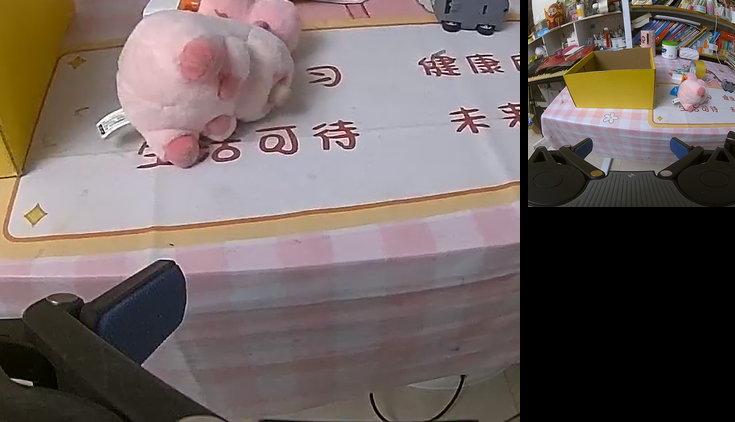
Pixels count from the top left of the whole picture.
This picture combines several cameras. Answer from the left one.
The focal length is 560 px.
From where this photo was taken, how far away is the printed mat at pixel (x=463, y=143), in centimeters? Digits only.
33.0
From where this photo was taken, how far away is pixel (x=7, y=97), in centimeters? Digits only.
31.0
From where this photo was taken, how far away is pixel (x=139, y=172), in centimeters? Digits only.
32.7
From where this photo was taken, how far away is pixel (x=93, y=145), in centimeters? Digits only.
34.4
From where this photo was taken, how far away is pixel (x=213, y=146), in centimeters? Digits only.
33.8
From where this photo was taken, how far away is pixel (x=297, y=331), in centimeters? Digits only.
30.8
